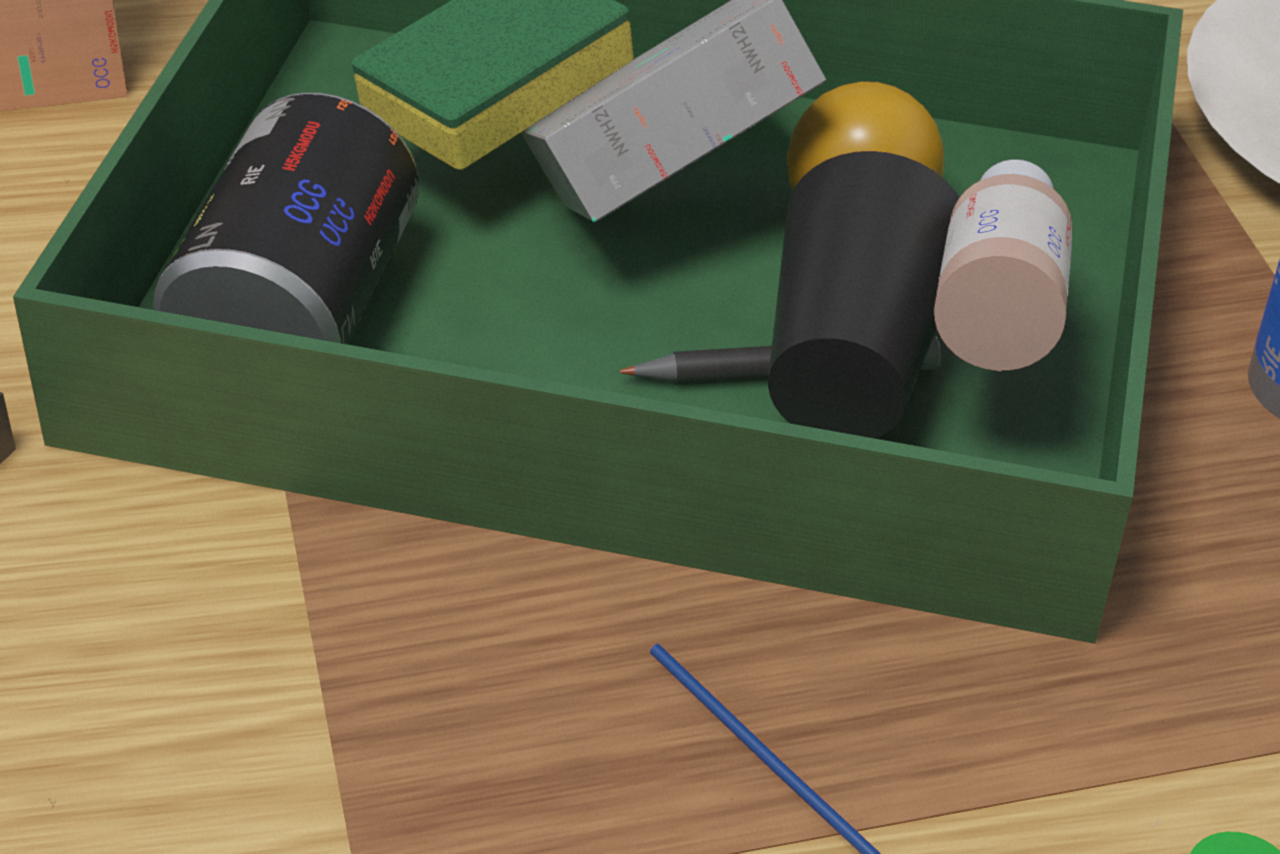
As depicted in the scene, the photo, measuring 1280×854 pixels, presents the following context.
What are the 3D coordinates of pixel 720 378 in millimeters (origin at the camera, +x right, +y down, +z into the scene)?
(32, -19, 898)

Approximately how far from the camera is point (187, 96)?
3.082 ft

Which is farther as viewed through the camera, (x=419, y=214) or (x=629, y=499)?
(x=419, y=214)

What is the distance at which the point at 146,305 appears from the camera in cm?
92.8

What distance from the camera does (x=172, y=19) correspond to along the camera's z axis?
108.2cm

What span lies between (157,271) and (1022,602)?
14.97 inches

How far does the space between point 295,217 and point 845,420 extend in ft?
0.720

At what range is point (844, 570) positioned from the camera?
82.0 cm

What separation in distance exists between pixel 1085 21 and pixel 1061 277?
0.207m

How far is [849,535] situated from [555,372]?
0.158 meters

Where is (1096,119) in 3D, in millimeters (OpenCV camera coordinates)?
(203, -137, 1016)

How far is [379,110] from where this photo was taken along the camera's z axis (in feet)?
3.117

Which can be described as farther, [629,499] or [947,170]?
[947,170]

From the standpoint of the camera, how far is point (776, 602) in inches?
32.52

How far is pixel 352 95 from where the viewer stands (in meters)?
1.036

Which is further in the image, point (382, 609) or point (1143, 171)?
point (1143, 171)

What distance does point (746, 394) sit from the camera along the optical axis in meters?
0.900
